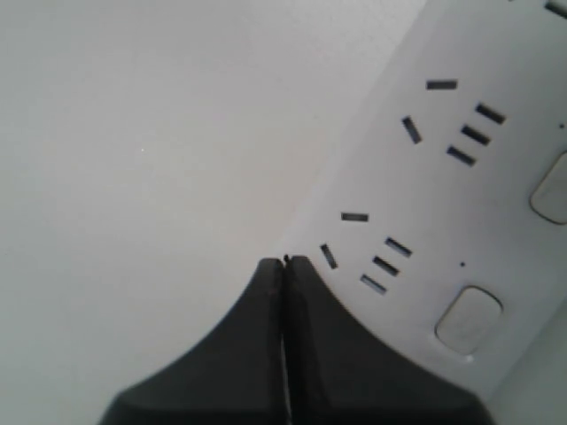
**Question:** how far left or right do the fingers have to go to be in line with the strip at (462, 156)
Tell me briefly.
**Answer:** Taken left-right from the claw, the strip at (462, 156) is located 3.9 centimetres right.

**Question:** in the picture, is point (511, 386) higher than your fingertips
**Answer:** No.

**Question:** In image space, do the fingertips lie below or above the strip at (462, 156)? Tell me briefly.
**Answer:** The fingertips appear below the strip at (462, 156) in the image.

